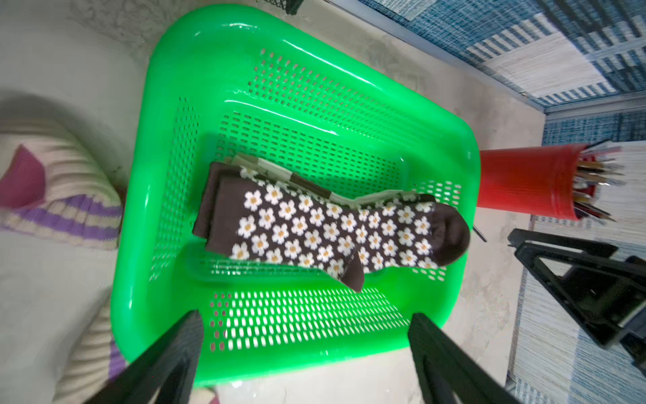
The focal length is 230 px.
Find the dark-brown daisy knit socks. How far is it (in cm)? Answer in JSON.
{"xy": [315, 231], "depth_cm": 25.5}
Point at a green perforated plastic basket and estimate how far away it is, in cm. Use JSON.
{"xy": [136, 217], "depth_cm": 13.6}
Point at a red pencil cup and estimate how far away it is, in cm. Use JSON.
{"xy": [525, 182], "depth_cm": 35.1}
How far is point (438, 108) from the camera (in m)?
0.253
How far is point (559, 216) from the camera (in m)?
0.339
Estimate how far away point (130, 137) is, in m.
0.208
